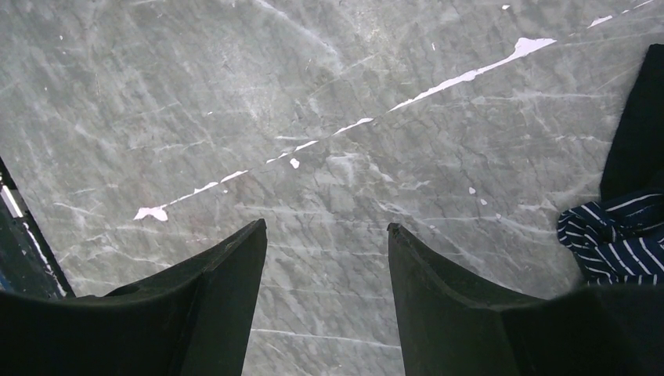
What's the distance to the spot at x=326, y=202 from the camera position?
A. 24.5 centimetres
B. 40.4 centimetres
A
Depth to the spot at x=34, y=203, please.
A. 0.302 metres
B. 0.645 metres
A
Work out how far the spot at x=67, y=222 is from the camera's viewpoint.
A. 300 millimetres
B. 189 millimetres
A
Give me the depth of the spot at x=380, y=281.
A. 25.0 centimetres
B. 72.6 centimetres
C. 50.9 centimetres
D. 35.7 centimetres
A
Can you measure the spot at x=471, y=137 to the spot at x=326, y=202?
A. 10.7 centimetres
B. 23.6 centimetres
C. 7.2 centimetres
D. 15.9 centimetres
A
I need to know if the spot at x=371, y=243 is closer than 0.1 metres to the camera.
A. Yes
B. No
B
